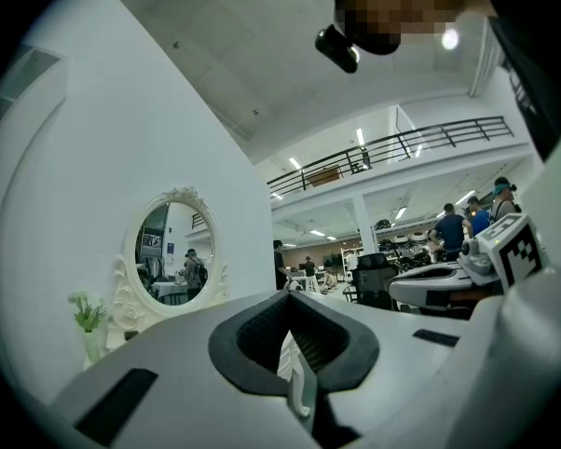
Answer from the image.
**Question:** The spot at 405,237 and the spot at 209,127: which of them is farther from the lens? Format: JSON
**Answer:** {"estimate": "spot at 405,237"}

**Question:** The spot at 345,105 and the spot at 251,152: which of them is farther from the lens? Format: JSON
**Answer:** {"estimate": "spot at 251,152"}

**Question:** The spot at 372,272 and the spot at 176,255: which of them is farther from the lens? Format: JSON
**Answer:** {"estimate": "spot at 372,272"}

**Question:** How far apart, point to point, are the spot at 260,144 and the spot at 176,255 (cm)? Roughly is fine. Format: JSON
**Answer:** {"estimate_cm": 506}

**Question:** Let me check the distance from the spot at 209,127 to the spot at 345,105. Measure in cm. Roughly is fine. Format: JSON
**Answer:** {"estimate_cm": 425}

